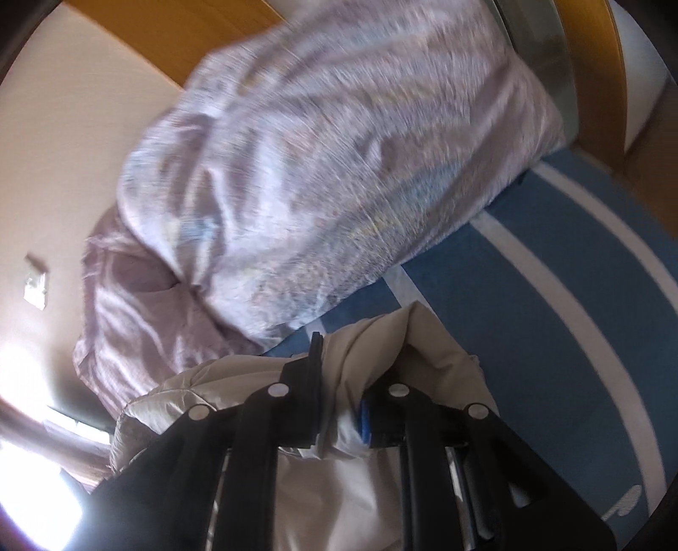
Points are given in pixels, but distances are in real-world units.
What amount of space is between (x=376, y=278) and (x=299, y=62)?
24.3 cm

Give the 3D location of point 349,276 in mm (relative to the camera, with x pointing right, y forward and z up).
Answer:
(13, 282, 1)

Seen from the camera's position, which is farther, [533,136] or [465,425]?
[533,136]

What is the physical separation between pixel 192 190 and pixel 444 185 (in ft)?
0.825

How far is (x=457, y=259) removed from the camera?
0.277m

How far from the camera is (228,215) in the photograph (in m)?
0.262

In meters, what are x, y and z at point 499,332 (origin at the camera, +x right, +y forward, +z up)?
(0.156, 0.212, -0.053)

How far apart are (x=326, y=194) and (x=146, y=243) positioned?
0.264m

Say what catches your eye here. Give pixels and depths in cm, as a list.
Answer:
- jacket (382,352): 10.0 cm

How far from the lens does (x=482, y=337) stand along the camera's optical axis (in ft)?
0.725

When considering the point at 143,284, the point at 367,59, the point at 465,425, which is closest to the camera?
the point at 465,425

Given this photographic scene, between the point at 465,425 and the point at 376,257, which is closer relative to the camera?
the point at 465,425

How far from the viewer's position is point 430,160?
0.691 feet

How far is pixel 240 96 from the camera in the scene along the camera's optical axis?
0.609 ft

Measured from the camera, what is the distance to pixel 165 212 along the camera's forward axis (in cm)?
23.5

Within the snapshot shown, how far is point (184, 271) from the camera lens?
1.027 feet

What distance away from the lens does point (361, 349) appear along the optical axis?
100mm

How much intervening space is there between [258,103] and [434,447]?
257mm
